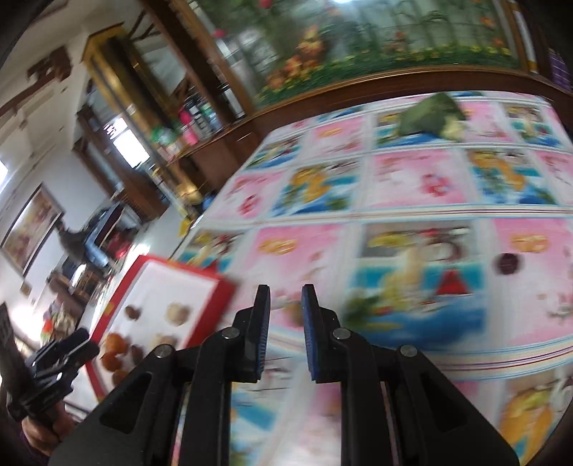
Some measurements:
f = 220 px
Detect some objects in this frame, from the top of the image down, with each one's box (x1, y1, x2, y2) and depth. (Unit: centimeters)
pink bottle: [179, 109, 199, 146]; 155.1 cm
red and white tray: [86, 256, 235, 399]; 32.6 cm
brown nut: [284, 301, 304, 327]; 19.8 cm
beige round food item: [165, 303, 191, 326]; 23.2 cm
brown nut: [125, 305, 141, 320]; 27.1 cm
brown nut: [104, 333, 129, 354]; 22.3 cm
beige round food item: [150, 334, 177, 350]; 20.5 cm
brown nut: [130, 345, 144, 365]; 21.7 cm

